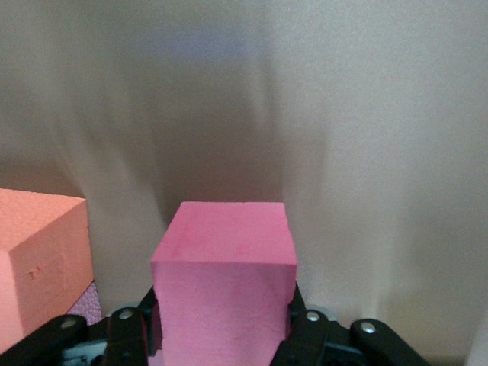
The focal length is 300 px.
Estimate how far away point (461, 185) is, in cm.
16.1
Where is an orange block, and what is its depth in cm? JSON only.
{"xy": [46, 271], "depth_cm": 14.8}
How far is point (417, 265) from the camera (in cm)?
18.1
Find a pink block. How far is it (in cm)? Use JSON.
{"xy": [224, 259], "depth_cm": 11.3}
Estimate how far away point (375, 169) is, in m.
0.161
